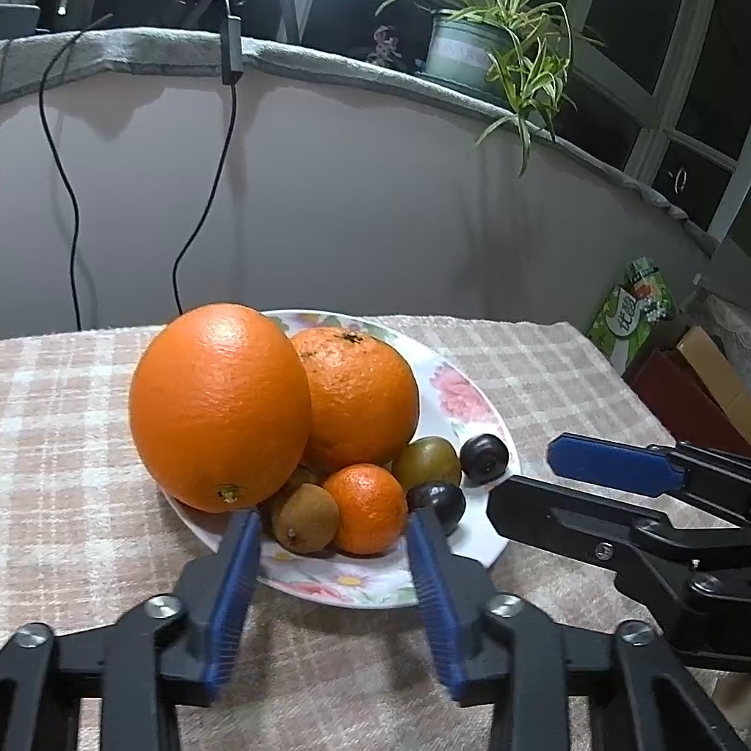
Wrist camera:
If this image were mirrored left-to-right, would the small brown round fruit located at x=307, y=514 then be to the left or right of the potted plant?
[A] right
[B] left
A
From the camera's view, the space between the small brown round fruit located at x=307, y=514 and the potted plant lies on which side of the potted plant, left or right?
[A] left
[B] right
A
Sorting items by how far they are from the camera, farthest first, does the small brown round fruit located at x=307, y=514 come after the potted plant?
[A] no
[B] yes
B
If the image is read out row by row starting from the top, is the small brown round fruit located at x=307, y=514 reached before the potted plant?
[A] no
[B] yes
A
